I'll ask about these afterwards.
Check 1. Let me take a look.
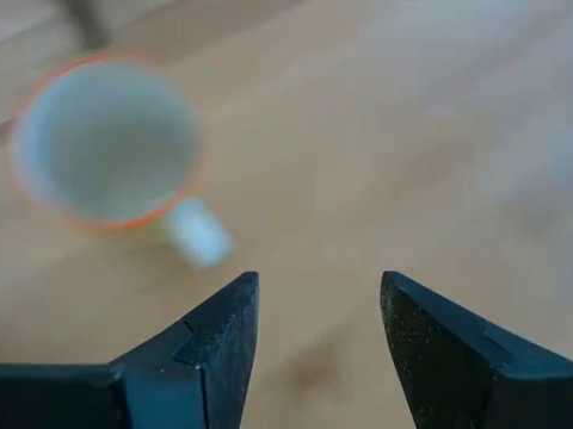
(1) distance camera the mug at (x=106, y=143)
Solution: about 7.8 in
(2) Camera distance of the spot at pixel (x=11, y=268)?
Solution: about 10.1 in
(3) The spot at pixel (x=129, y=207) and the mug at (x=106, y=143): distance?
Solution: about 1.6 in
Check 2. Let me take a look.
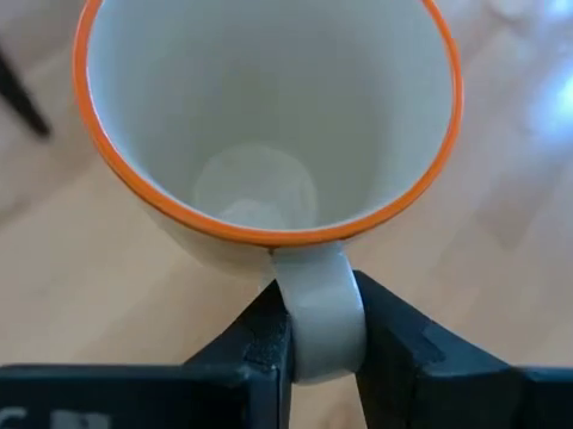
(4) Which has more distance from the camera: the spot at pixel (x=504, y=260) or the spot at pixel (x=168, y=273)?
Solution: the spot at pixel (x=504, y=260)
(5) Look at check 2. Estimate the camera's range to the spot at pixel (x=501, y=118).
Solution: about 15.1 in
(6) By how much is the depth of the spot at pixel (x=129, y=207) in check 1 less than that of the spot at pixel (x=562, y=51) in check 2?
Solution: 10.1 in
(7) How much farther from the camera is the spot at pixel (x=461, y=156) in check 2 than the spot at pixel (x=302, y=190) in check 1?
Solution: 2.0 in
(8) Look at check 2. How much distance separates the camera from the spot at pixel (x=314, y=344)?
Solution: about 3.1 in
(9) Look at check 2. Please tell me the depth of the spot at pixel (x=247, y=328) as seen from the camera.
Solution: about 2.8 in
